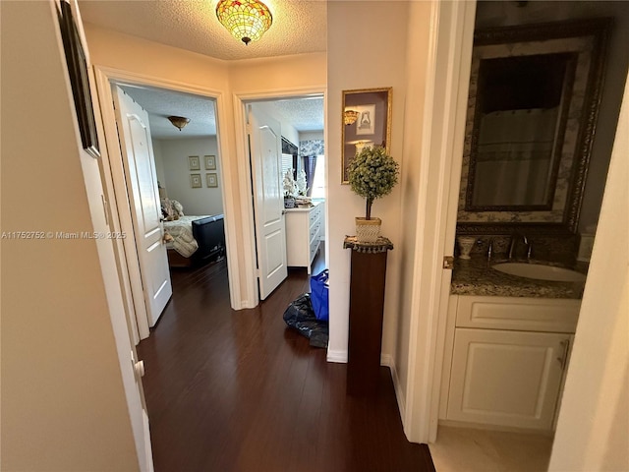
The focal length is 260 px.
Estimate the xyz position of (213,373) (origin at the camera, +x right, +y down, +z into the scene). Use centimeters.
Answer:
(-69, 94, 178)

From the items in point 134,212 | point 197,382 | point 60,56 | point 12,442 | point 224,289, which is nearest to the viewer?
point 12,442

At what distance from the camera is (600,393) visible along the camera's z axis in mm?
374

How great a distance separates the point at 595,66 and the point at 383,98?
1.03 metres

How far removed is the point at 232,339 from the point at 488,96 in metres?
2.43

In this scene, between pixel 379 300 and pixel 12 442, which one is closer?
pixel 12 442

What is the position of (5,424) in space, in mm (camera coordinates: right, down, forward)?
(-596, 363, 500)

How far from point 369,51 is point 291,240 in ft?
8.50

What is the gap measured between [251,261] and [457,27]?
7.43 ft

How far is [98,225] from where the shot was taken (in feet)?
2.52

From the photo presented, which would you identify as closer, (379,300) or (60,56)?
(60,56)

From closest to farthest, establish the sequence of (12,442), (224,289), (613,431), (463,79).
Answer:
(613,431)
(12,442)
(463,79)
(224,289)

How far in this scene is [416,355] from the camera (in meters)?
1.23

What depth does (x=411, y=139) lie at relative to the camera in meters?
1.35

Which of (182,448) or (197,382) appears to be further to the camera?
(197,382)

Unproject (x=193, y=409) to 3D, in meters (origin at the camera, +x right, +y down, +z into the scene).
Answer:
(-0.70, 1.00, 1.49)

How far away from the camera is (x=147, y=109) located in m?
3.48

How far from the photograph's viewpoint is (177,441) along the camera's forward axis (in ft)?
4.30

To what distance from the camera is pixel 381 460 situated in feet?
3.98

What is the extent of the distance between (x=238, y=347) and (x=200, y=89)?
6.99 ft

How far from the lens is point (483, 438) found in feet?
4.30

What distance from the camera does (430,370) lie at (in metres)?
1.22

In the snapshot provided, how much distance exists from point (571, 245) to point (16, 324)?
7.40 ft
